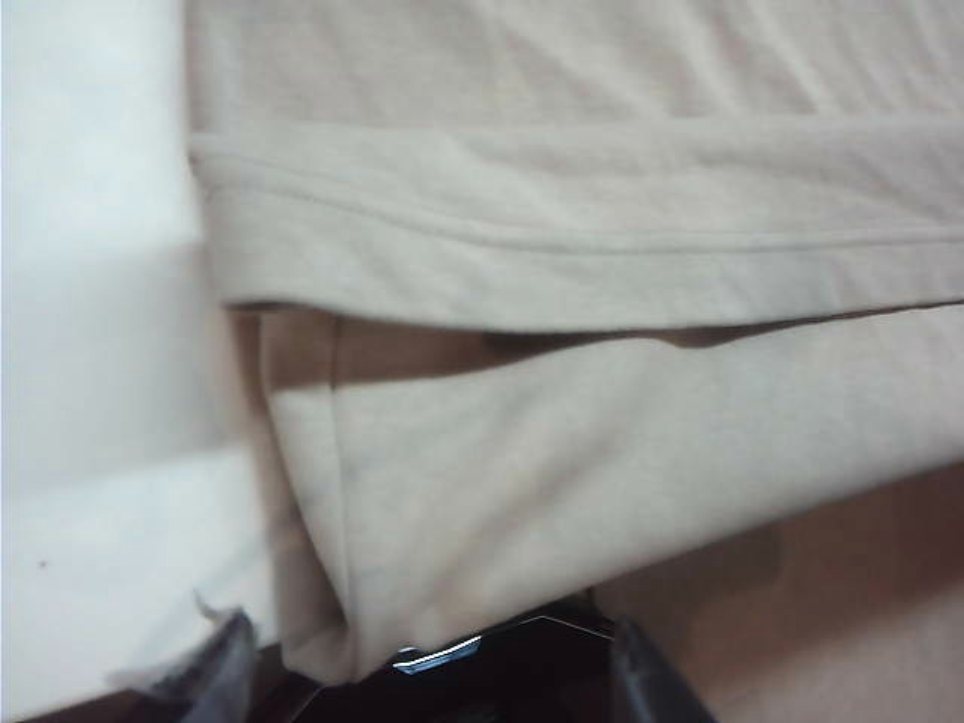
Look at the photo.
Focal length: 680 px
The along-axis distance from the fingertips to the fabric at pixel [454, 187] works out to 10 centimetres.
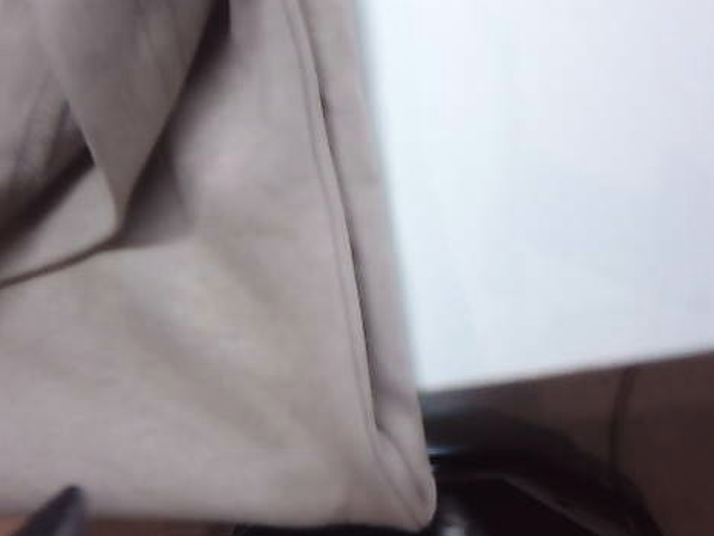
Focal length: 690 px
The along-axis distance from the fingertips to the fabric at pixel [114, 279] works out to 7 centimetres.
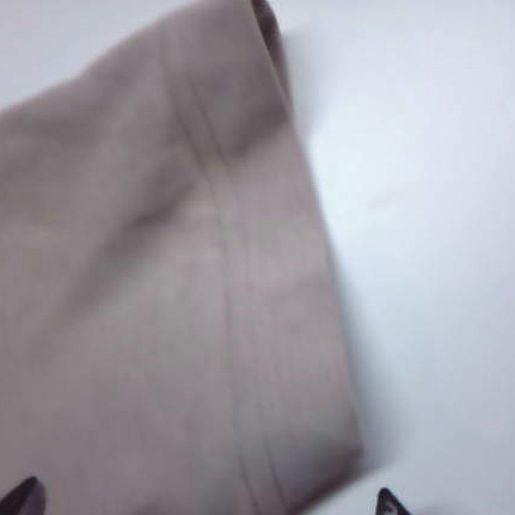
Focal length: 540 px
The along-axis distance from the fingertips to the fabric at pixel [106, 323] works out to 6 centimetres.
